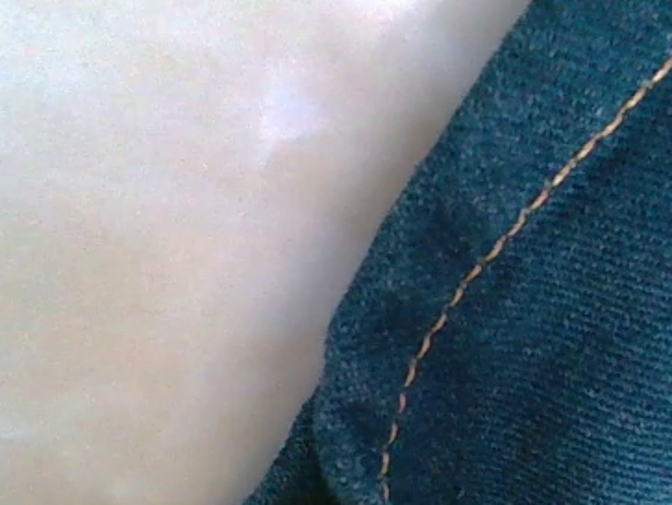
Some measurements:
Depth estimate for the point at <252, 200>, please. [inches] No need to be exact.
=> 3
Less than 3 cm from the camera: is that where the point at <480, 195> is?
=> No.
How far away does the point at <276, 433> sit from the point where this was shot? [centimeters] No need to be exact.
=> 8
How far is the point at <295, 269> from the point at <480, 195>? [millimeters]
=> 21
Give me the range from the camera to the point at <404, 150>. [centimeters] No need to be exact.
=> 7
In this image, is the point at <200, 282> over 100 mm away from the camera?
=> No.
